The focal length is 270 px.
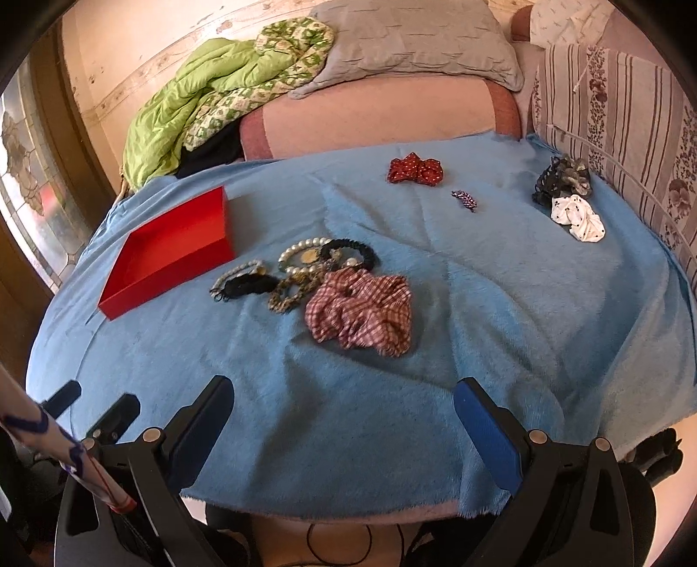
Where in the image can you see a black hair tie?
(349, 253)

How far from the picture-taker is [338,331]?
0.20m

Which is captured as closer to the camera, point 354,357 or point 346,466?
point 346,466

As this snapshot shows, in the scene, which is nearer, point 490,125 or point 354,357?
point 354,357

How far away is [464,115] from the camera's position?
526 mm

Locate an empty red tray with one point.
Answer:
[131, 284]

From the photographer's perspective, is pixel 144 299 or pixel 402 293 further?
pixel 144 299

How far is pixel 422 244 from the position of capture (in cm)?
28.5

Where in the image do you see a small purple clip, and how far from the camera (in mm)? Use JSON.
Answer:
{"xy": [465, 201], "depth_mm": 325}

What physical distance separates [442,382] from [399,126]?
645mm

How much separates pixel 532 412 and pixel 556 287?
0.14 m

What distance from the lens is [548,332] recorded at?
0.573 ft

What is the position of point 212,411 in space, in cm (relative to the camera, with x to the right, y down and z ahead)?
(-4.9, 4.1, 8.5)

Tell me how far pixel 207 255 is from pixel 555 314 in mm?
394

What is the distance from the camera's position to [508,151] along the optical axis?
44.8 centimetres

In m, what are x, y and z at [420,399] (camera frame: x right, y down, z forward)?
(0.051, 0.065, 0.164)

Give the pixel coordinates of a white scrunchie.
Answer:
(577, 218)

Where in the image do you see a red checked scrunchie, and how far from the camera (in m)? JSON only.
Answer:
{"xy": [362, 312], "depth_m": 0.193}

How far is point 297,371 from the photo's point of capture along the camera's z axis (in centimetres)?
18.9

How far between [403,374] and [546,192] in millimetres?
352

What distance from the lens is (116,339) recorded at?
0.868ft

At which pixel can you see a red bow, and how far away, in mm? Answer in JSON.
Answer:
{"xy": [416, 171], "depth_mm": 370}

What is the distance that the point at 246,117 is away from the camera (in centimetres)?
59.5
